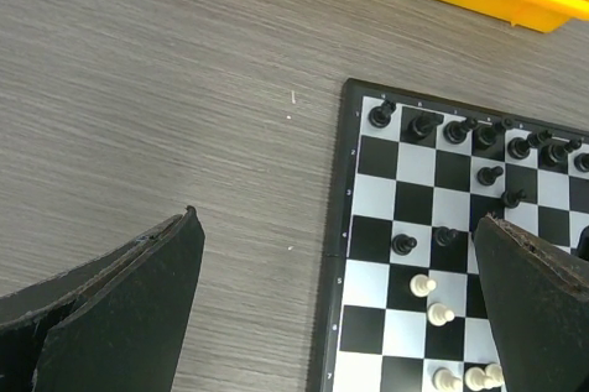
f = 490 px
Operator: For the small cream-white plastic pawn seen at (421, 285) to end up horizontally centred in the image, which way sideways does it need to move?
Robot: left
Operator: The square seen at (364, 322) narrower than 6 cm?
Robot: yes
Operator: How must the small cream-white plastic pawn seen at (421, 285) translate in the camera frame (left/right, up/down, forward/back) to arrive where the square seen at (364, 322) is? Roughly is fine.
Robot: left by 4 cm, down by 2 cm, back by 1 cm
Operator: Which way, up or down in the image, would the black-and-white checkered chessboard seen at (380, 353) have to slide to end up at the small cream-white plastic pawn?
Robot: up
